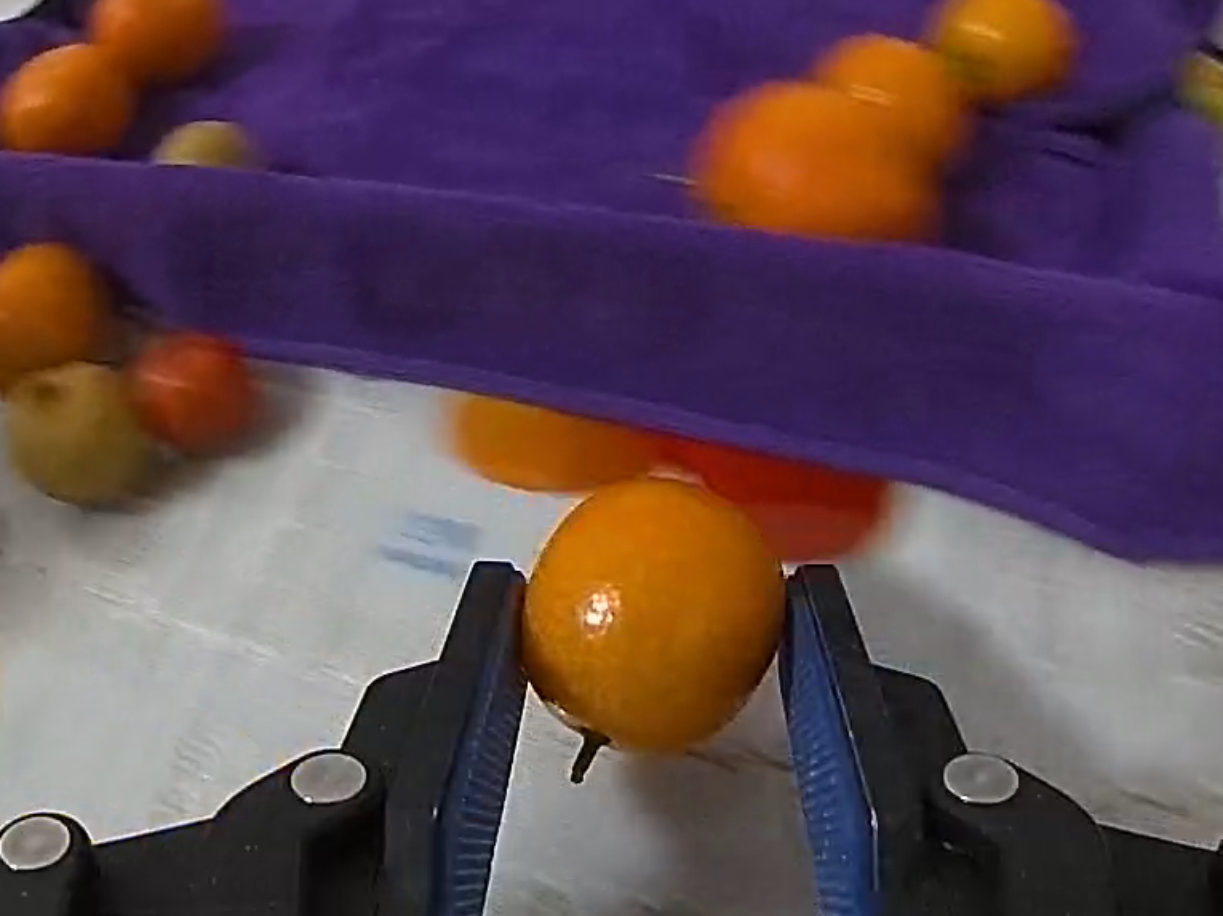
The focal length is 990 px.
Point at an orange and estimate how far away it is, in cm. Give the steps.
Location: (656, 592)
Edge pixels: (591, 735), (711, 494)
Size in pixels = √((711 - 591)² + (735 - 494)²) = 269 px
True size ≈ 3.1 cm
Depth = focal length × true size / size in pixels = 990 × 3.1 / 269 = 11.4 cm
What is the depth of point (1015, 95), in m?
0.217
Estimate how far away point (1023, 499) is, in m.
0.153
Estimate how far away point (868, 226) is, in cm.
16.0
